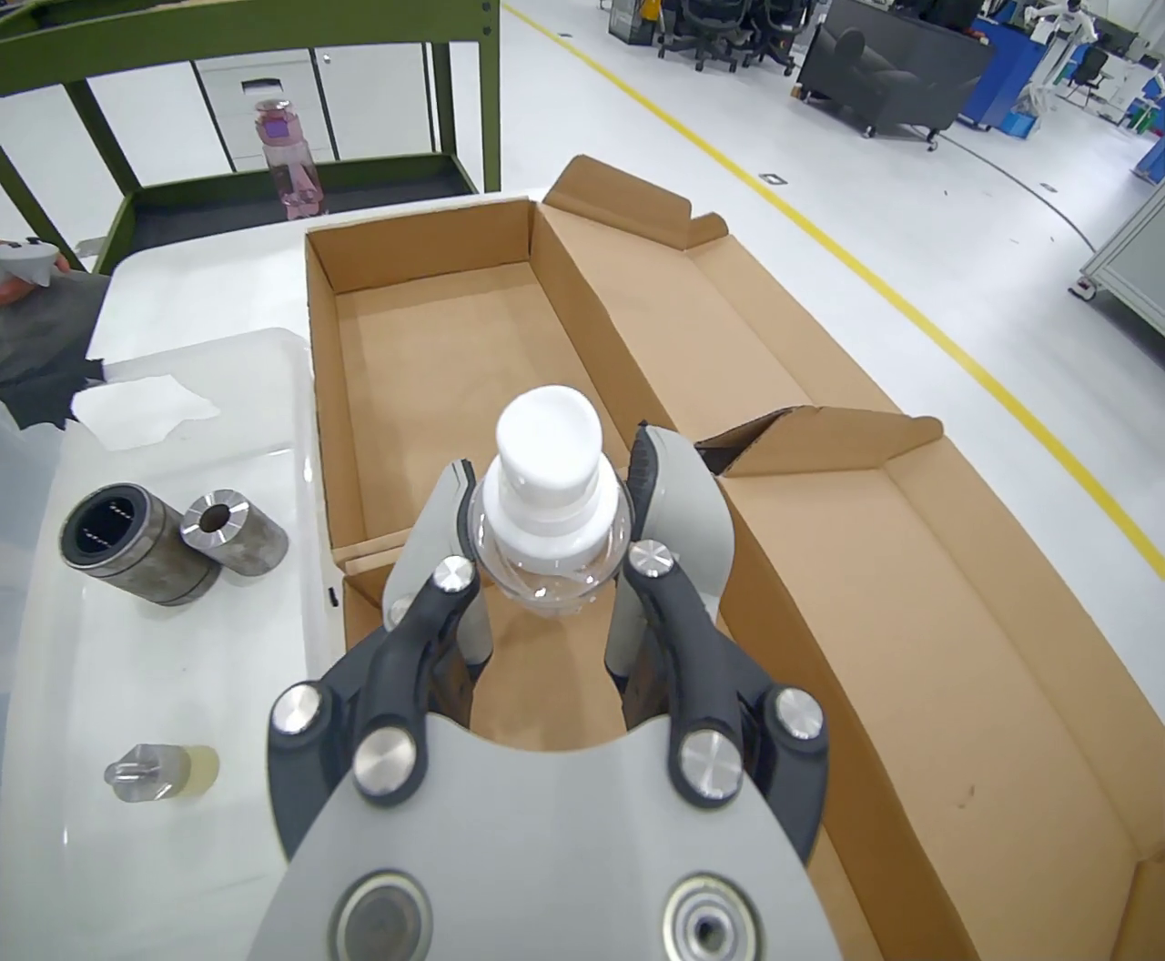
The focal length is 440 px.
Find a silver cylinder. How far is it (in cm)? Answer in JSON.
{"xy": [106, 525], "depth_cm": 24.0}
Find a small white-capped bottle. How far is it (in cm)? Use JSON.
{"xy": [548, 509], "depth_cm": 8.5}
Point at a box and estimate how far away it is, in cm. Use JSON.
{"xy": [997, 819], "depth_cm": 18.8}
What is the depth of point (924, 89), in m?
2.553
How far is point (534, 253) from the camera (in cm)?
45.2
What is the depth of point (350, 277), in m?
0.421
